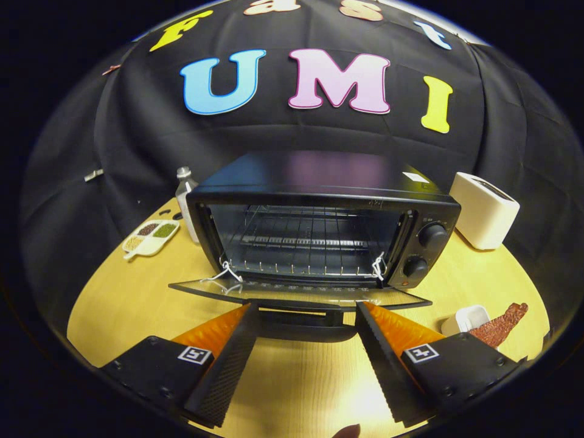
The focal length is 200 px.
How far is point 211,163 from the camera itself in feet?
2.246

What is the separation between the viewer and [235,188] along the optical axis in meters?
0.219

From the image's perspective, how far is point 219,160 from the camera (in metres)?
0.682

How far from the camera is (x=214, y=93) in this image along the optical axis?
1.738 ft

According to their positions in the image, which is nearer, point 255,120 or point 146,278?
point 146,278

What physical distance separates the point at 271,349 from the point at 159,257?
1.144 feet

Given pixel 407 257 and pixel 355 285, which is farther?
pixel 355 285

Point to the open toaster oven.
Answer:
(325, 234)

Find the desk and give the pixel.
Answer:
[301,377]

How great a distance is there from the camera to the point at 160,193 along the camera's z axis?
0.730 metres

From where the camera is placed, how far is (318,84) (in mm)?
513

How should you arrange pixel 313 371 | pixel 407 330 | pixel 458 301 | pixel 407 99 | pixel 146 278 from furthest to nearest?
pixel 407 99 → pixel 146 278 → pixel 458 301 → pixel 313 371 → pixel 407 330

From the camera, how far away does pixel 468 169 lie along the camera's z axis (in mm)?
620

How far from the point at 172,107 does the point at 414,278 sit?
92.2 cm

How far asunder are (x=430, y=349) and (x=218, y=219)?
27.6 centimetres

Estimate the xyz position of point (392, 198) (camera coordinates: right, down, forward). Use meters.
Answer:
(0.103, -0.026, 0.187)

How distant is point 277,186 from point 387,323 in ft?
0.596

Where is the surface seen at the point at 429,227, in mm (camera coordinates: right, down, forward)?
(158, 10, 191)

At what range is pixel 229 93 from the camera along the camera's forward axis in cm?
53.5
